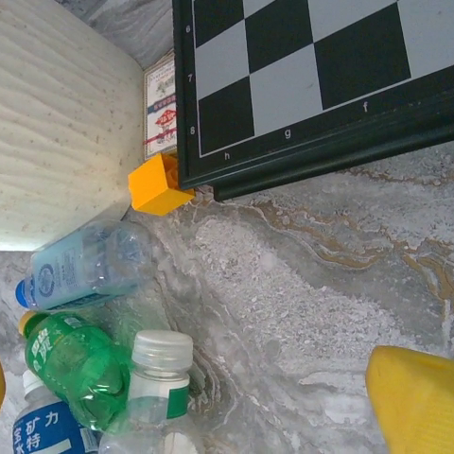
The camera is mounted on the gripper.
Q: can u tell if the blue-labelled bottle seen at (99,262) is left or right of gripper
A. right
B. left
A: B
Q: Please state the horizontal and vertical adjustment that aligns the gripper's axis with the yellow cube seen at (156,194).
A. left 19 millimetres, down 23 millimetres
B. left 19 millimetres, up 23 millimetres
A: A
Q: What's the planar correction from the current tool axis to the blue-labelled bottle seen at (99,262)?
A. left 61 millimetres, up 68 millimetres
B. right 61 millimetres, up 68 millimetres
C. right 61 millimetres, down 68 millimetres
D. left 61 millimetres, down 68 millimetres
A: D
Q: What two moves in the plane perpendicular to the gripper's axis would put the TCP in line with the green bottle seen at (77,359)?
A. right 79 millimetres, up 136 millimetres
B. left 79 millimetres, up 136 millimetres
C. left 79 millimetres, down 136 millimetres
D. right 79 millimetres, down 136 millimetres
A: C
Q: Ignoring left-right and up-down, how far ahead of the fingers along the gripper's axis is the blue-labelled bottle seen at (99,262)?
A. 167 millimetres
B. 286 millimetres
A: A
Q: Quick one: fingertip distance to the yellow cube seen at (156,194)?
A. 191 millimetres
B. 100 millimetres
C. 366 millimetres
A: A
